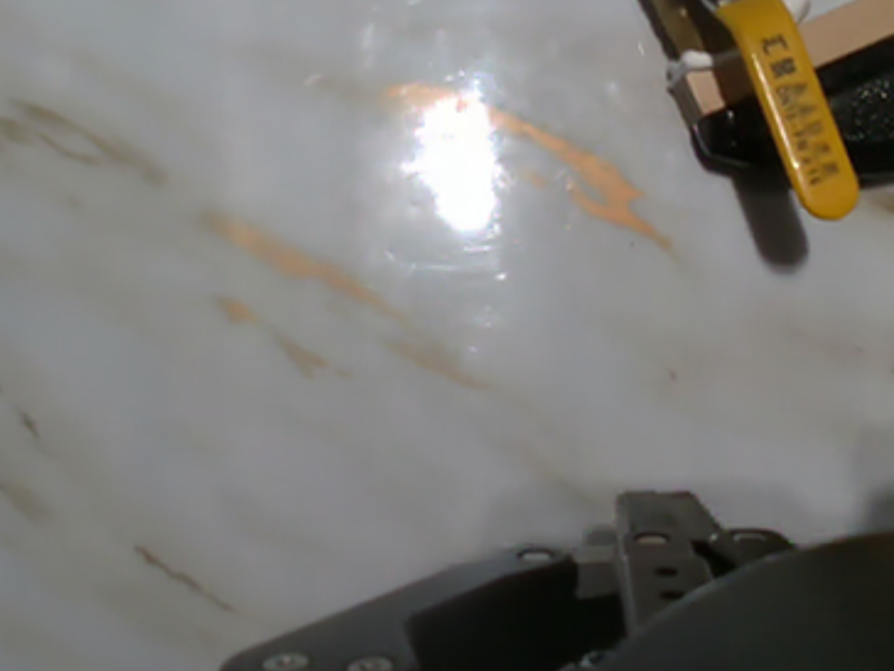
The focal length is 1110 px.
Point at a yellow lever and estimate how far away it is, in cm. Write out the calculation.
Pixel: (757, 20)
Opposite edges: (767, 117), (823, 92)
Span in pixels = sqrt((823 - 767)^2 + (117 - 92)^2) = 61 px
Actual span ≈ 1.7 cm
Distance from the camera = focal length * actual span / span in pixels = 1110 * 1.7 / 61 = 30.9 cm
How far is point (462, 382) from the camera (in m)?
0.36
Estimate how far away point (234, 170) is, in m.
0.37
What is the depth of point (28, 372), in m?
0.37
